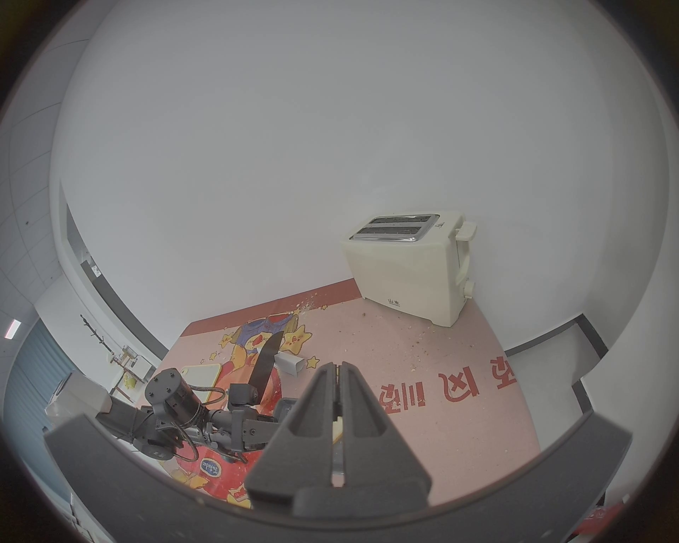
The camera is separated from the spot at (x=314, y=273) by 21.4 in.
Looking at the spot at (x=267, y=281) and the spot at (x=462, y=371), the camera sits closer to the spot at (x=462, y=371).
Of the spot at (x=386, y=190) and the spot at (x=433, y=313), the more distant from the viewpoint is the spot at (x=386, y=190).
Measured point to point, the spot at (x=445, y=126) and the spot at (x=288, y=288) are 24.0 in apart.
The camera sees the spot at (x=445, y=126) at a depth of 11.4 in.
